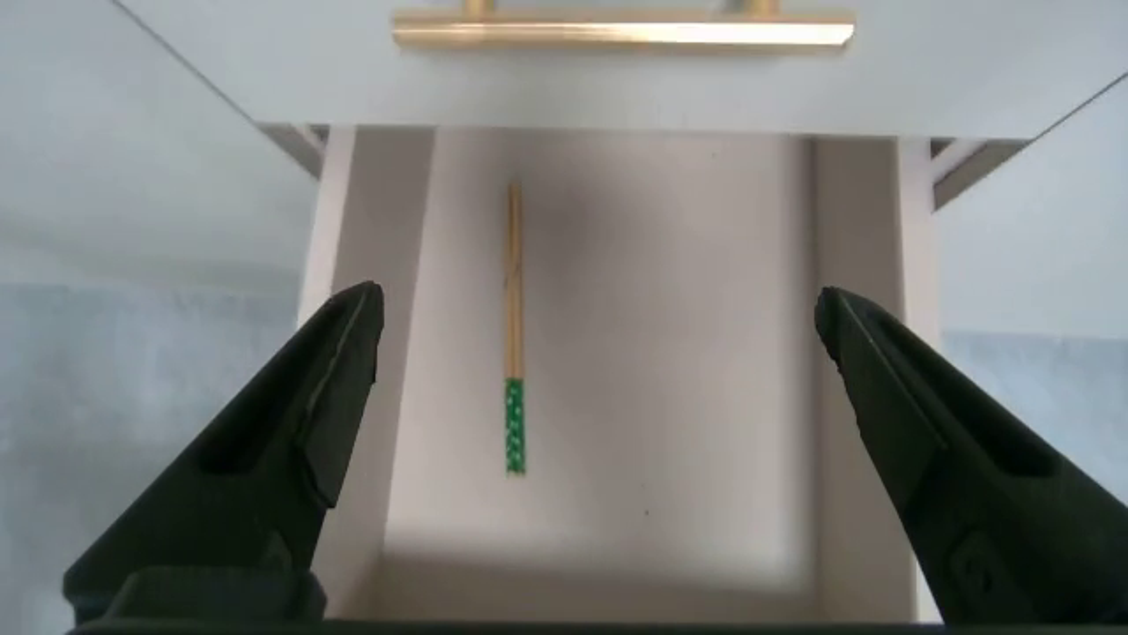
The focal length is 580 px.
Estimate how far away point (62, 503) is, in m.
0.87
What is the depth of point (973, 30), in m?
0.17
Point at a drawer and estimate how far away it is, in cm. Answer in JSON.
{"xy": [707, 353], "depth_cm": 44.1}
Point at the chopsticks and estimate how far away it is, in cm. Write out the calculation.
Position in the image: (513, 336)
Endpoints: (511, 184), (515, 475)
Span in the image = √((515 - 511)² + (475 - 184)²) = 291 px
True span ≈ 22.9 cm
Depth = focal length · true span / span in the image = 580 · 22.9 / 291 = 45.6 cm
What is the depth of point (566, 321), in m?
0.46
